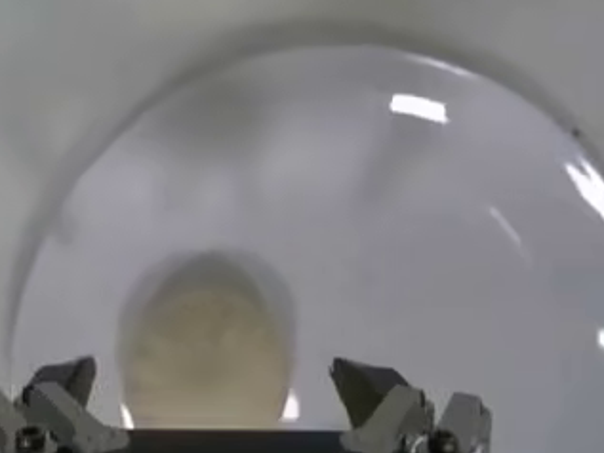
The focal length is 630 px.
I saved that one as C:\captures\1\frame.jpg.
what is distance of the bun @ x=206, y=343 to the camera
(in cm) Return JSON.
{"value_cm": 30.2}
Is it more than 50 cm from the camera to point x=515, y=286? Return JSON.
{"value": false}
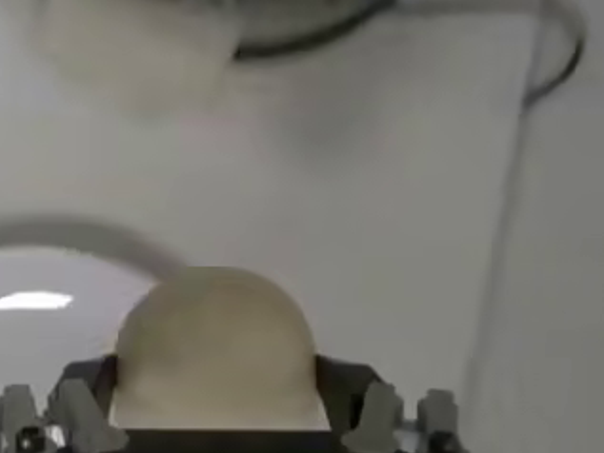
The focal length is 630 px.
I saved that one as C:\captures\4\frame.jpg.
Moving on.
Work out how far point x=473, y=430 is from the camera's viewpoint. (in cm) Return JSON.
{"value_cm": 55.3}
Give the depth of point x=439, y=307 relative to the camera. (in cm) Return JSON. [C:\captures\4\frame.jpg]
{"value_cm": 54.8}
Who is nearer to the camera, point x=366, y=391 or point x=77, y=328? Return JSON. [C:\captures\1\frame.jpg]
{"value": "point x=366, y=391"}
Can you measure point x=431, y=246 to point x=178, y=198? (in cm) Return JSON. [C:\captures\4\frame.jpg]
{"value_cm": 21.8}
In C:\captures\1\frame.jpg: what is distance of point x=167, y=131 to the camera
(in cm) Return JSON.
{"value_cm": 29.0}
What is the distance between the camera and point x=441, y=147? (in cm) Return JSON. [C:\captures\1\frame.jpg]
{"value_cm": 32.3}
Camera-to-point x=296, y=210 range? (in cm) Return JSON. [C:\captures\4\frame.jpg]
{"value_cm": 50.1}
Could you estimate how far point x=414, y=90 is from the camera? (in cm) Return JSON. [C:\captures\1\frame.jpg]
{"value_cm": 31.3}
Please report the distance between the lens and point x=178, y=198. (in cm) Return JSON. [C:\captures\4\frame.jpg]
{"value_cm": 46.4}
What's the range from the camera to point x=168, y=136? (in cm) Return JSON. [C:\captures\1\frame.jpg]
{"value_cm": 29.0}
